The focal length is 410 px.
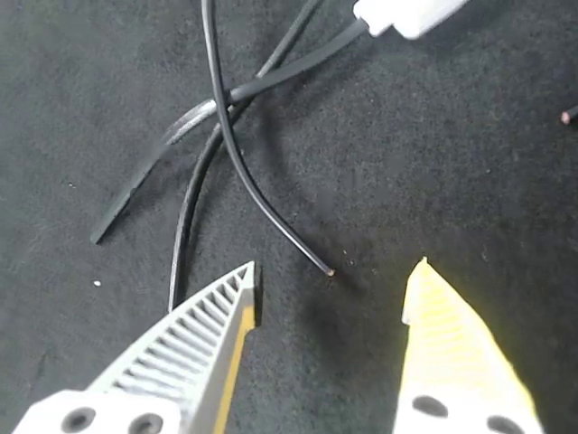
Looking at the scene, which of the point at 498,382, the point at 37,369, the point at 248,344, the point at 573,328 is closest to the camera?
the point at 498,382

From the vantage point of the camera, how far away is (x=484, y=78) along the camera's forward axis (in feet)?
0.432

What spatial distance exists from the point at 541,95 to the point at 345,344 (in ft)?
0.322

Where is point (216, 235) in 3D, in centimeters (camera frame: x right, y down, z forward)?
(-2.3, 0.9, 15.0)

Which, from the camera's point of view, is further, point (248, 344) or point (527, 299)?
point (248, 344)

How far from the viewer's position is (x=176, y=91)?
0.165m

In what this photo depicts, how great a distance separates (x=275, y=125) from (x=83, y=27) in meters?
0.106

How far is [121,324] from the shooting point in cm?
15.6

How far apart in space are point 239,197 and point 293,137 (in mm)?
29

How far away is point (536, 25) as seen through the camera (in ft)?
0.425

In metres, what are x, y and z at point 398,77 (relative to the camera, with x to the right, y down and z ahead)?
(0.041, -0.046, 0.140)

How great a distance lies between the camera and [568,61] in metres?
0.125

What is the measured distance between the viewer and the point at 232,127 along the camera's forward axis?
14.6 centimetres

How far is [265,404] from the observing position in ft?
0.445

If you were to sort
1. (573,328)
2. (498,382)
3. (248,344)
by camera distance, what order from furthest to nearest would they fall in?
(248,344)
(573,328)
(498,382)

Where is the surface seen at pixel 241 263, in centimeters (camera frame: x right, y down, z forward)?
(-1.3, 1.8, 14.6)

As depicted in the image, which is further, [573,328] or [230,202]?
[230,202]

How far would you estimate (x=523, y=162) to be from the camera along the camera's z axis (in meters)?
0.125

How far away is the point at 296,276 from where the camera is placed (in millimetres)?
139

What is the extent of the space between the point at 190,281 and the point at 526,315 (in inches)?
4.26

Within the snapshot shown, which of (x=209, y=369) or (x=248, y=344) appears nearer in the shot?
(x=209, y=369)

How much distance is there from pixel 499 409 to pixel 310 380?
0.069 meters
